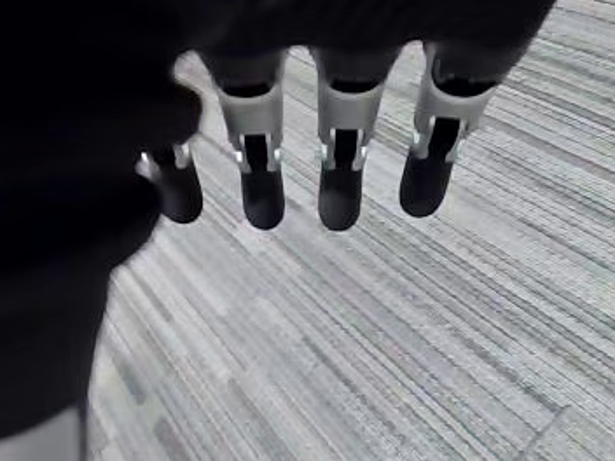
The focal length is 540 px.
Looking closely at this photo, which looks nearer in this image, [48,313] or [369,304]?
[48,313]

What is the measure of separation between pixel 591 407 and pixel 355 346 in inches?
10.04

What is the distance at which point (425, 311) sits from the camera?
1.926ft

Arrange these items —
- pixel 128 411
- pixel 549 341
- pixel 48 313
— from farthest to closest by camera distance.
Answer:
1. pixel 128 411
2. pixel 549 341
3. pixel 48 313

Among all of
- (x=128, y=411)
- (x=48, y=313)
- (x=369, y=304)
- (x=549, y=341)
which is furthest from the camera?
(x=128, y=411)

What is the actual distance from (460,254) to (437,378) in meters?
0.141

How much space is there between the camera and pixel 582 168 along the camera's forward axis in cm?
57.2

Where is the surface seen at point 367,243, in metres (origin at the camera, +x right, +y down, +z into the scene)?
(0.075, 0.017, 0.676)

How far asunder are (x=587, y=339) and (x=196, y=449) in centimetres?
48.8

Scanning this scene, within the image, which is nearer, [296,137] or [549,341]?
[549,341]

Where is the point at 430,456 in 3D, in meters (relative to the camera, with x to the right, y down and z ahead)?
(0.123, 0.224, 0.509)

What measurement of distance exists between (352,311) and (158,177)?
0.495 meters

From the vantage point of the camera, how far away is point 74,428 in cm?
7.7

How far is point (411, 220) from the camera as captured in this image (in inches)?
25.67

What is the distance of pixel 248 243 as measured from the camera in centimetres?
80.6

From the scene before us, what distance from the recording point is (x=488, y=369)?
51.9cm

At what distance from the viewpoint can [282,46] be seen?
3.42 inches

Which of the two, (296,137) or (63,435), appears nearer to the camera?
(63,435)

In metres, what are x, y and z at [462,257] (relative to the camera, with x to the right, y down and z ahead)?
(0.169, 0.030, 0.593)

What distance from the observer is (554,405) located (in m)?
0.471

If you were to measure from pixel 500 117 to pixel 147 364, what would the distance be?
59.4 centimetres

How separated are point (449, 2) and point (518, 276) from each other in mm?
513

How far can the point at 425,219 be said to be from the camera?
64.3 centimetres
